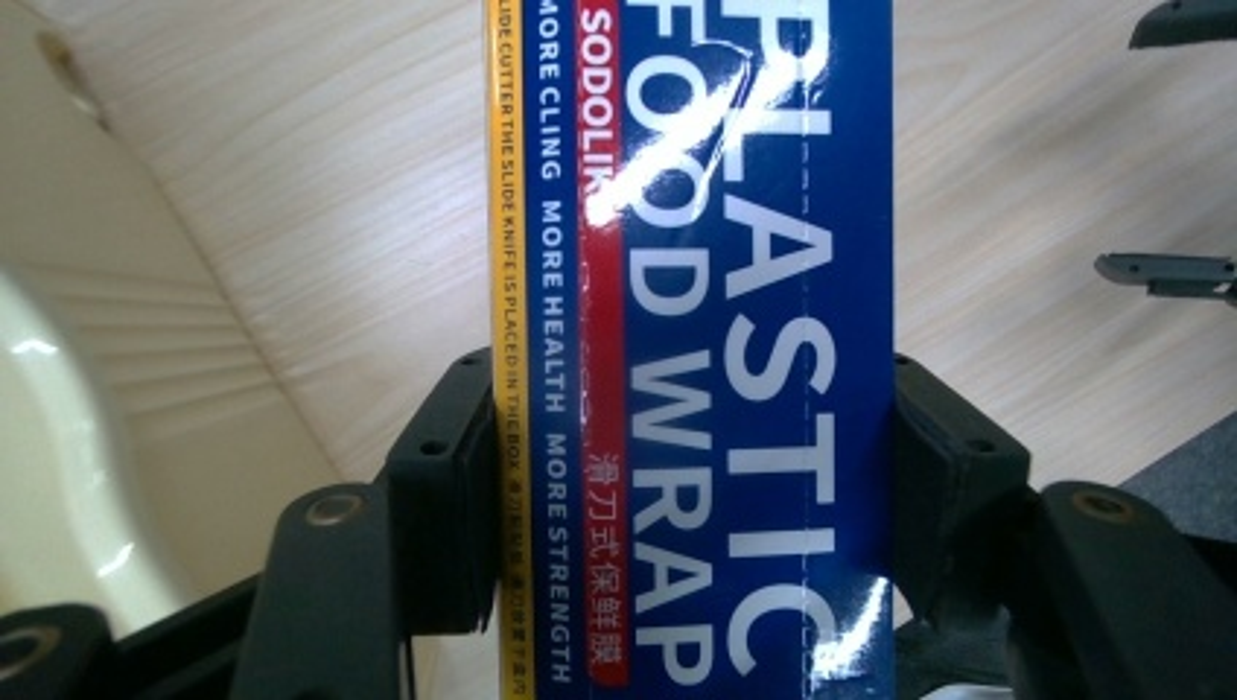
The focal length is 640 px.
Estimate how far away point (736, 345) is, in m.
0.081
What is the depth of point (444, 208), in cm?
28.4
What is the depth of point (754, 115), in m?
0.080
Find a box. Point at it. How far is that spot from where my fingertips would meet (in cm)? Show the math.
Where the fingertips would meet: pixel (672, 392), depth ≈ 11.4 cm
Box: pixel (692, 112), depth ≈ 8.0 cm
Forward = object depth - fingertip depth = 8.0 - 11.4 = -3.4 cm
Right of the fingertips ≈ 0.0 cm
Down from the fingertips ≈ -3.7 cm
Straight-line distance = √(forward² + right² + down²) = √((-3.4)² + 0.0² + (-3.7)²) = 5.0 cm
